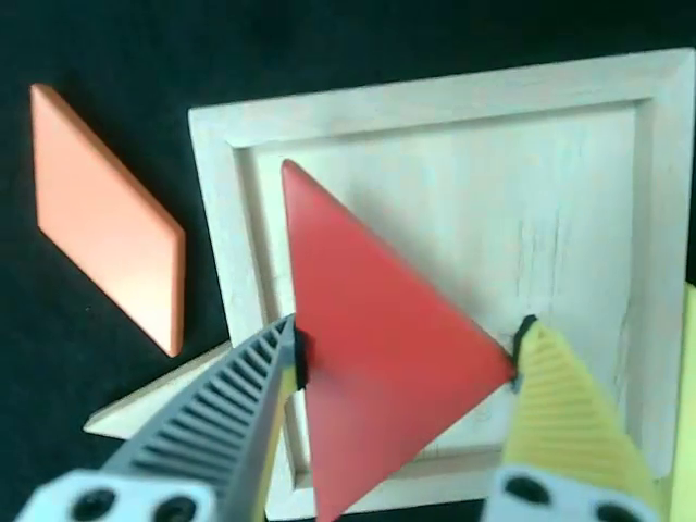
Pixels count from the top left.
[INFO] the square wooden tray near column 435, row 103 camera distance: 12.0 cm
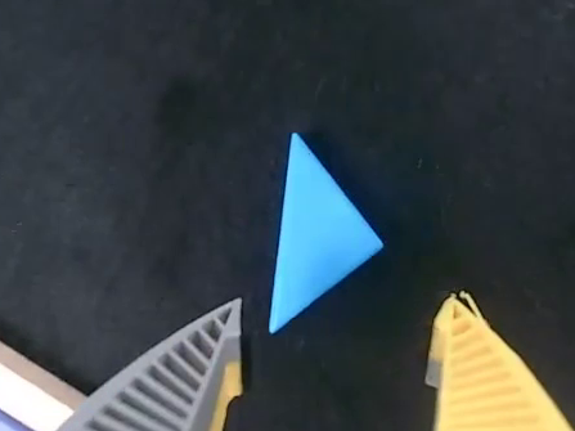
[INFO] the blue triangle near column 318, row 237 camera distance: 13.1 cm
